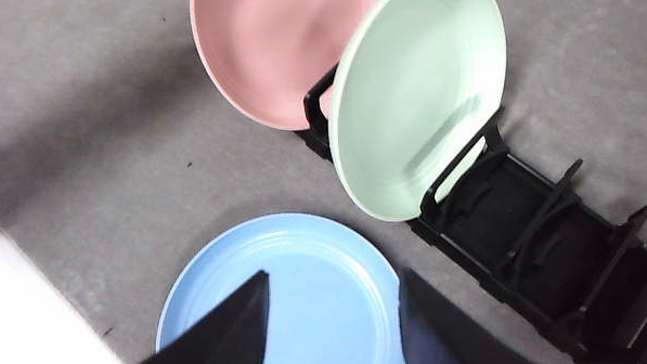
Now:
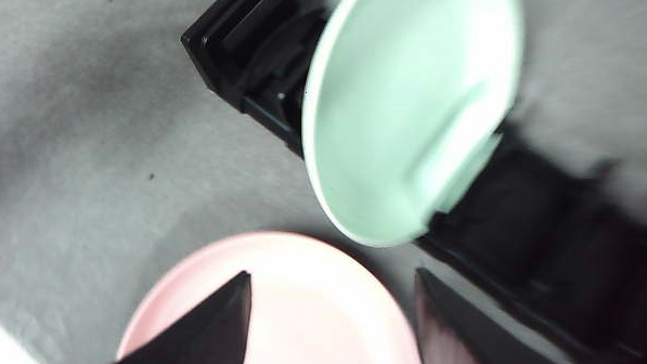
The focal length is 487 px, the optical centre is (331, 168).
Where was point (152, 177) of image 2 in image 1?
[190, 165]
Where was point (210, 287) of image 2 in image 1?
[236, 256]
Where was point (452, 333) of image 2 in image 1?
on the gripper
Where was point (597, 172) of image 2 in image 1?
[571, 182]
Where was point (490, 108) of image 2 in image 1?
[480, 120]
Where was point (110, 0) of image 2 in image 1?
[163, 19]
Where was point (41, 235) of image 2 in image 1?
[91, 207]
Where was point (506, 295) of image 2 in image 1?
[489, 274]
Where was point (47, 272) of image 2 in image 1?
[93, 238]
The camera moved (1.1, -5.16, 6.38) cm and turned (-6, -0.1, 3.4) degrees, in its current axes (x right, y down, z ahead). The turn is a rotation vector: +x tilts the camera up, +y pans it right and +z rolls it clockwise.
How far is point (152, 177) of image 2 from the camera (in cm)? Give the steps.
Match in image 1: (190, 165)
Lens distortion: small
Without the rotation = (190, 165) rotated by (6, 0.1, -3.4) degrees = (189, 122)
Disparity in y = 122 - 177 = -55 px
Pixels from centre = 122 - 168 = -46 px
Depth = (focal length * move down - pixels from centre * move ahead) / disparity = (487 * (-5.16) - (-46) * 6.38) / (-55) = (-2512.92 - (-293.48)) / (-55) = -2219.44 / (-55) = 40.4 cm
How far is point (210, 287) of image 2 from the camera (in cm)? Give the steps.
Match in image 1: (236, 256)
Lens distortion: small
Without the rotation = (236, 256) rotated by (6, 0.1, -3.4) degrees = (242, 209)
Disparity in y = 209 - 287 = -78 px
Pixels from centre = 209 - 168 = 41 px
Depth = (focal length * move down - pixels from centre * move ahead) / disparity = (487 * (-5.16) - 41 * 6.38) / (-78) = (-2512.92 - 261.58) / (-78) = -2774.5 / (-78) = 35.6 cm
